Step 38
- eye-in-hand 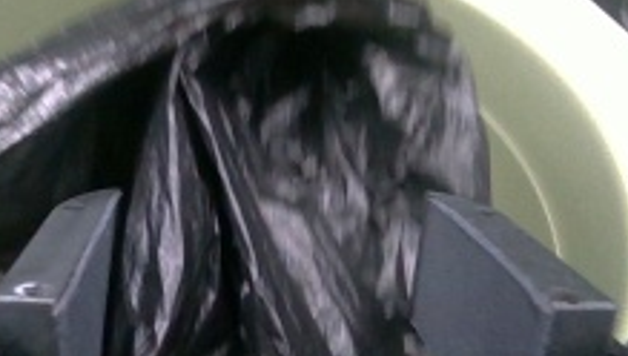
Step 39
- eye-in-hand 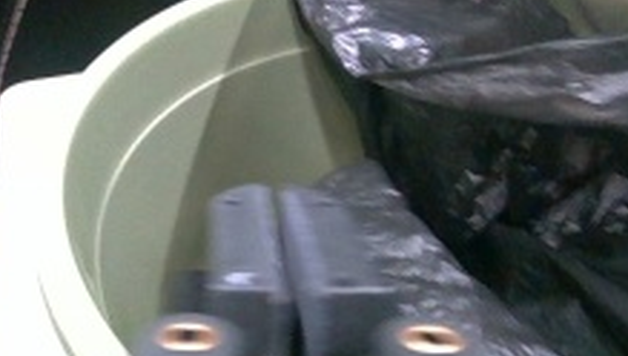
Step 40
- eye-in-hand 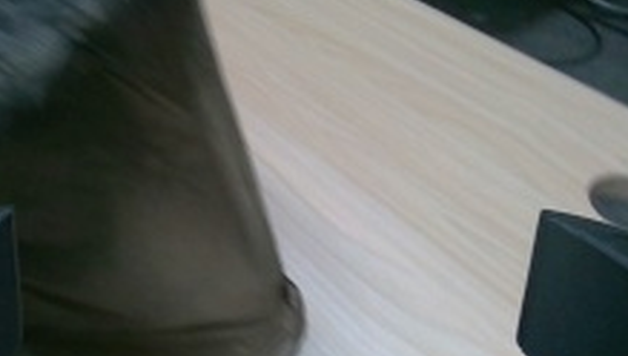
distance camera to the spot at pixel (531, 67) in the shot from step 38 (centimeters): 20.3
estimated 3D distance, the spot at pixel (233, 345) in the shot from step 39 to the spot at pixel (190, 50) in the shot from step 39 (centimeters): 17.1
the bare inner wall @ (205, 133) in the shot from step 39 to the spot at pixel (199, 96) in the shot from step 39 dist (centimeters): 1.5
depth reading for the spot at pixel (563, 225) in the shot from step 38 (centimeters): 19.3
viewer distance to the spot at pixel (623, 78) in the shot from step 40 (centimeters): 174.3
